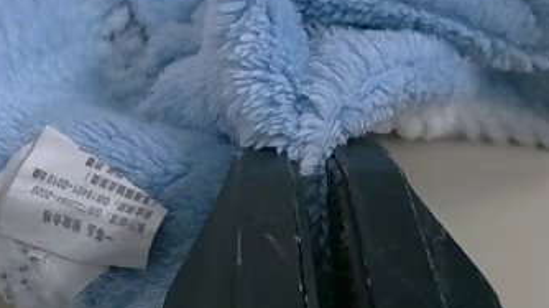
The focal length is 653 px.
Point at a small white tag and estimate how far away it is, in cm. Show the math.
Location: (79, 212)
Edges: (14, 155), (132, 266)
Size in pixels = √((132 − 14)² + (266 − 155)²) = 162 px
Physical size ≈ 2.5 cm
Depth = focal length × physical size / size in pixels = 653 × 2.5 / 162 = 10.1 cm
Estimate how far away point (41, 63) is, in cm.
11.9
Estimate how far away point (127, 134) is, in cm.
10.3
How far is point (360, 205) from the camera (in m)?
0.072
